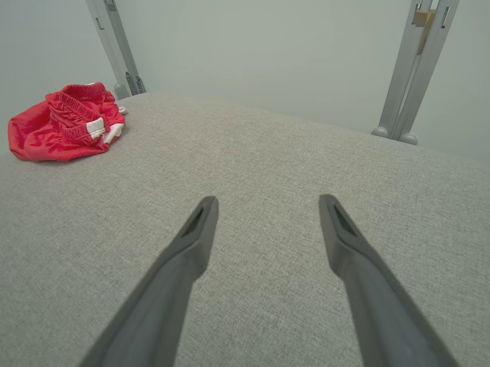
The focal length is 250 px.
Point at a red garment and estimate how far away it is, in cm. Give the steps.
Position in the image: (67, 129)
Opposite edges: (8, 136), (118, 111)
Apparent span = sqrt((118 - 8)^2 + (136 - 111)^2) = 113 px
Physical span: about 17.4 cm
Depth = focal length * physical span / apparent span = 250 * 17.4 / 113 = 38.5 cm
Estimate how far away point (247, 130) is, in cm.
37.7
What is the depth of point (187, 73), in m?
0.90
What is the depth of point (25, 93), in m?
0.73
